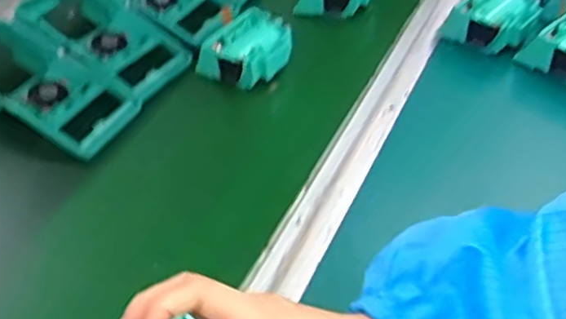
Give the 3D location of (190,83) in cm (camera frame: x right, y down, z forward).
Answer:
(-8.9, -7.3, 61.1)

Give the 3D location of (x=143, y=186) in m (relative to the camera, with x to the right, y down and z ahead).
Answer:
(-0.137, 0.026, 0.623)

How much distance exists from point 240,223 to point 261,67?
0.552ft

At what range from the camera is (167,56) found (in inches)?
24.56

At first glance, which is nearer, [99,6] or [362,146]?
[362,146]

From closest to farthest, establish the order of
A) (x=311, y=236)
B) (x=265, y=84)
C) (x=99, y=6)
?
(x=311, y=236) < (x=265, y=84) < (x=99, y=6)

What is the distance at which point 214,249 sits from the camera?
2.128 feet

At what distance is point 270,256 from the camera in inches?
18.07

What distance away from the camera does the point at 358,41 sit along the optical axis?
748mm

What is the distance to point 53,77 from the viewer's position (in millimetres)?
595

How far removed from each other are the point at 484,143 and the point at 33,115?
25.41 inches

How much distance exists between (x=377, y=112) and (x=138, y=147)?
0.232m

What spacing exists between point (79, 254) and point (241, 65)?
0.241m

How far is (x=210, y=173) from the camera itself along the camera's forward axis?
0.632 metres

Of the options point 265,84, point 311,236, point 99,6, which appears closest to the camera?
point 311,236

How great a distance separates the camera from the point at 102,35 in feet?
2.107

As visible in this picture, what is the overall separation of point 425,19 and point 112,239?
15.41 inches

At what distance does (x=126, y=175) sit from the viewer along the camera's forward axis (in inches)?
24.29

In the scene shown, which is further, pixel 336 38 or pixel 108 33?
pixel 336 38

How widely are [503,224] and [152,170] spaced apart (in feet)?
1.156

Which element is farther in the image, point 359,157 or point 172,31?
point 172,31

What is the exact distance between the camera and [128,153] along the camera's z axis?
0.613 meters

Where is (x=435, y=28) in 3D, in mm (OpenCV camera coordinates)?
(156, -134, 645)
